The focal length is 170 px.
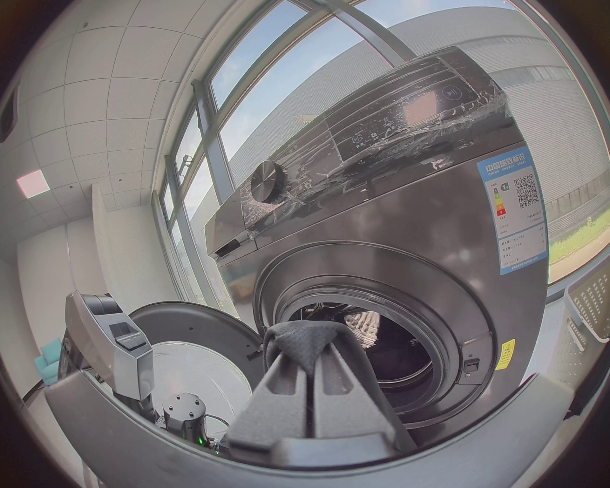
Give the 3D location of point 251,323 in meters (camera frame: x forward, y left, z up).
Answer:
(0.378, 0.136, -0.199)

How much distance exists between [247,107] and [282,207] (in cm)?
146.0

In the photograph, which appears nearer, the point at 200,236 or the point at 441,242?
the point at 441,242

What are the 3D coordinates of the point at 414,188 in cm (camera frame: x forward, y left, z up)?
(13.1, -10.0, 5.1)

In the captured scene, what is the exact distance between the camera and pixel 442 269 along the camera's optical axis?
0.438ft

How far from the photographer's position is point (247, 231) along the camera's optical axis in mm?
271

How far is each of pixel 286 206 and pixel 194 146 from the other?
2241 mm

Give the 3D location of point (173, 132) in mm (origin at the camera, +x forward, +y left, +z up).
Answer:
(1792, 2013, 1713)

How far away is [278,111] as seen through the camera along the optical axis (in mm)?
954

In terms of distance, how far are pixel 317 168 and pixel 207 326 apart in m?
0.359

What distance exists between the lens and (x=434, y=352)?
0.502 ft

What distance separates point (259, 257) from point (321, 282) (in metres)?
0.119

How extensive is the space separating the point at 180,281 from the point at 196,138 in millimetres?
2602

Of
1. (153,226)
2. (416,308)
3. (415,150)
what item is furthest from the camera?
(153,226)

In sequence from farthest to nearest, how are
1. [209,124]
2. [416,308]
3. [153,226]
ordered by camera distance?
[153,226] > [209,124] > [416,308]

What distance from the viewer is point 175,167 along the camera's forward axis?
2166mm

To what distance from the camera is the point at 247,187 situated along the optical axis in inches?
10.38

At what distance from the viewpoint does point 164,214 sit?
289.7cm

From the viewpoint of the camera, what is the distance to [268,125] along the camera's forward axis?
1.030m

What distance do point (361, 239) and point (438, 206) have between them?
0.085 m

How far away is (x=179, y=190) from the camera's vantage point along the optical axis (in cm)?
218.4

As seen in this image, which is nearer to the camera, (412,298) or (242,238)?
(412,298)

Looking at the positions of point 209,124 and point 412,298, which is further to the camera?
point 209,124
